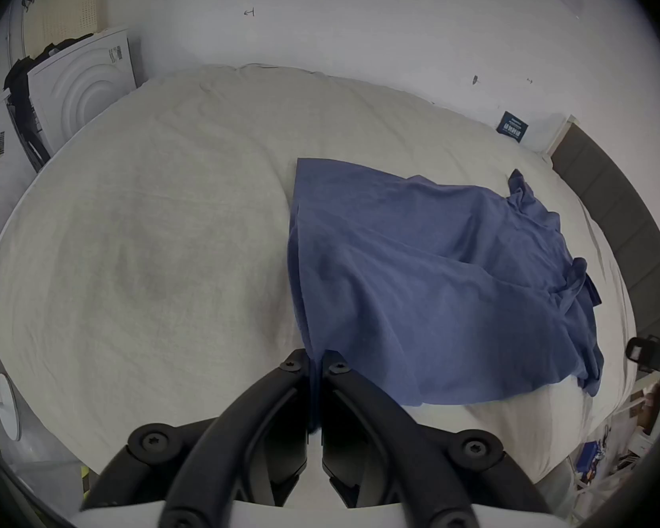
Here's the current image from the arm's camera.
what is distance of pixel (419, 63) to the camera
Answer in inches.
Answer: 24.5 inches
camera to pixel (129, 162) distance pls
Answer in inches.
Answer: 10.2 inches
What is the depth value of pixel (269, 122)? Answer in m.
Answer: 0.362 meters
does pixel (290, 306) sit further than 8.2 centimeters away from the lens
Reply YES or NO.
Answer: YES
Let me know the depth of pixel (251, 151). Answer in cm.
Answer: 30.3 centimeters
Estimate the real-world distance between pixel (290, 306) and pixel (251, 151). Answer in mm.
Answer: 247 millimeters
